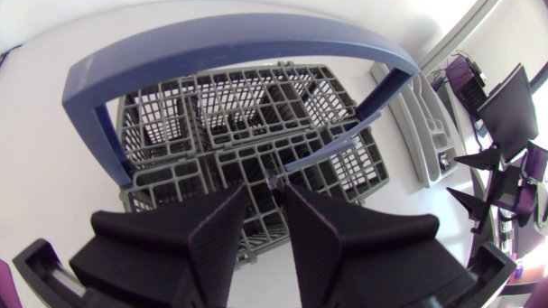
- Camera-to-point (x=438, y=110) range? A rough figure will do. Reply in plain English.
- Looks like 50 cm.
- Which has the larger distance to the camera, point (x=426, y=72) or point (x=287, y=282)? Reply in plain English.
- point (x=426, y=72)
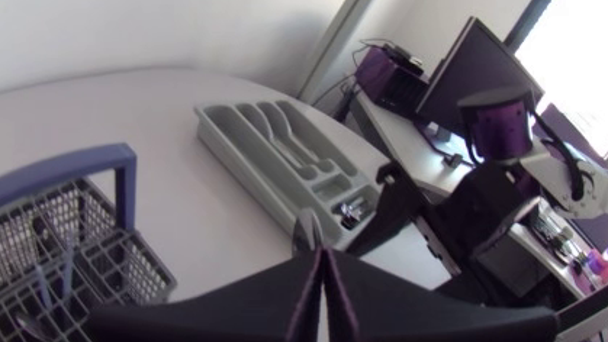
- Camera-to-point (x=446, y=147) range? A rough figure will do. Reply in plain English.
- Looks like 141 cm.
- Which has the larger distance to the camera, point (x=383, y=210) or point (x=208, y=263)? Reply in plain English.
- point (x=208, y=263)
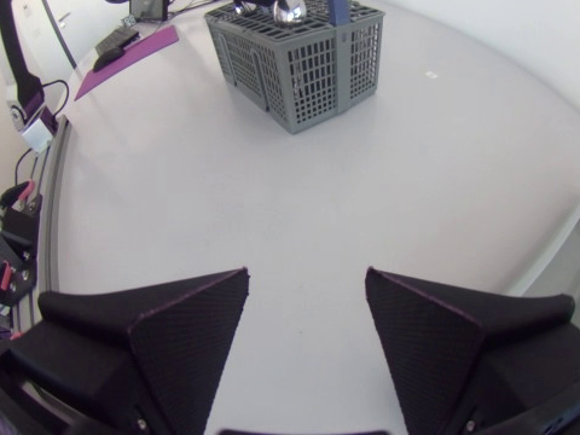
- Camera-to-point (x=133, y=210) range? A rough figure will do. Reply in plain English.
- Looks like 29 cm.
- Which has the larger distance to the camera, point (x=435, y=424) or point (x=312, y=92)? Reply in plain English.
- point (x=312, y=92)
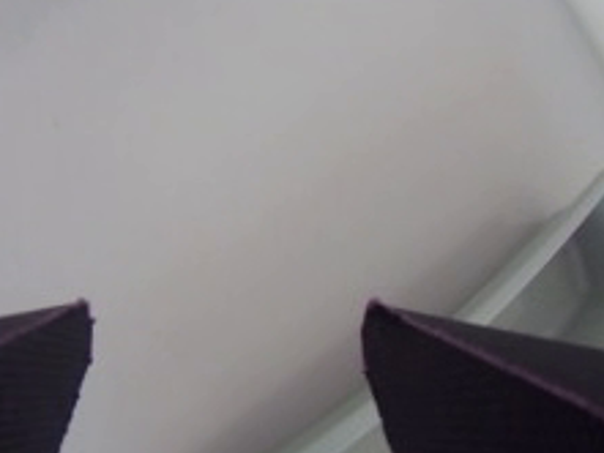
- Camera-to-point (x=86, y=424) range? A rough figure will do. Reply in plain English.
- Looks like 20 cm.
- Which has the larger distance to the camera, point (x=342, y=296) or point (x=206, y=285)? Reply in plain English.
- point (x=342, y=296)
